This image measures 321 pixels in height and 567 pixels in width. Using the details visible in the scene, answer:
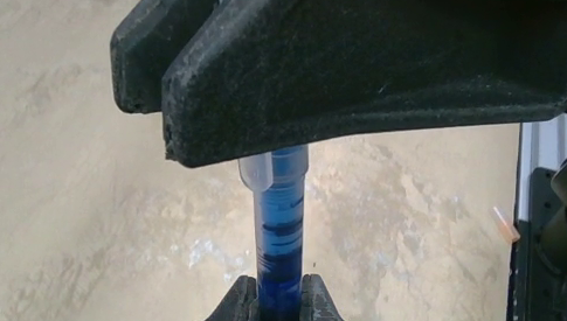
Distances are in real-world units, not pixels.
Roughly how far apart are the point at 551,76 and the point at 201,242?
405mm

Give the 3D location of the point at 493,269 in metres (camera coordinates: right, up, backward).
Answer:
(0.201, -0.103, -0.462)

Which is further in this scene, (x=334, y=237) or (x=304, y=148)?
(x=334, y=237)

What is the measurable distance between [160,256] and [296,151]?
0.395m

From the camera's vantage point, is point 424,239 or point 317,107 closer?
point 317,107

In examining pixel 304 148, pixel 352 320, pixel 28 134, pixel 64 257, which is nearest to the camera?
pixel 304 148

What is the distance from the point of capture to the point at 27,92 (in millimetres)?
581

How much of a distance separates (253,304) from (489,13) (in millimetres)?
76

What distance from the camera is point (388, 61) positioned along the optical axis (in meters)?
0.086

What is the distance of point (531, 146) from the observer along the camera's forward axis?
1.818 ft

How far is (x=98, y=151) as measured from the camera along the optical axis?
533mm

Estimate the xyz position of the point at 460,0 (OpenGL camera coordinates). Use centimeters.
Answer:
(3.1, 2.8, -8.7)

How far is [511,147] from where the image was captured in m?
0.558

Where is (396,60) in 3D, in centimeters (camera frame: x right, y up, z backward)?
(2.0, 1.7, -8.7)

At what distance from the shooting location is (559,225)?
1.392 feet

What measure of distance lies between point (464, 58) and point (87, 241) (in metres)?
0.439

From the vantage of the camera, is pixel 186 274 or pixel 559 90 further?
pixel 186 274

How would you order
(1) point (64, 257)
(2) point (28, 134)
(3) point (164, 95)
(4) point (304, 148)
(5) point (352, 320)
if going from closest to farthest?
1. (3) point (164, 95)
2. (4) point (304, 148)
3. (5) point (352, 320)
4. (1) point (64, 257)
5. (2) point (28, 134)

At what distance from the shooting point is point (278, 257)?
0.102m

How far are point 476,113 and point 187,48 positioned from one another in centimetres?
5.6

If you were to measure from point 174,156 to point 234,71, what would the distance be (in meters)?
0.015

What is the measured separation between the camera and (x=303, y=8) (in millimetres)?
74

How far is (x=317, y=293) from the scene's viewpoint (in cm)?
11.9
